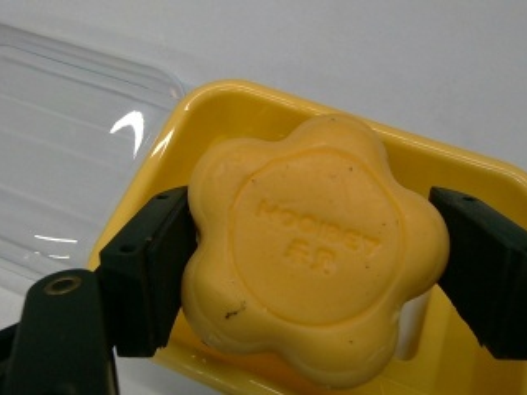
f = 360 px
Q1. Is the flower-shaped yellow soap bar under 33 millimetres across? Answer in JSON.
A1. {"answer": false}

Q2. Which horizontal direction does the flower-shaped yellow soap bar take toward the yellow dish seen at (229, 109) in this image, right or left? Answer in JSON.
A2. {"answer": "left"}

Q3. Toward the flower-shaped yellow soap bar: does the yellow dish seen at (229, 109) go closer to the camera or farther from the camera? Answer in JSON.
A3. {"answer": "closer"}

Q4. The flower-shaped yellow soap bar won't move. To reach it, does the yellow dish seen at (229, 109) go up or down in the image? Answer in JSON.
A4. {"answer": "down"}

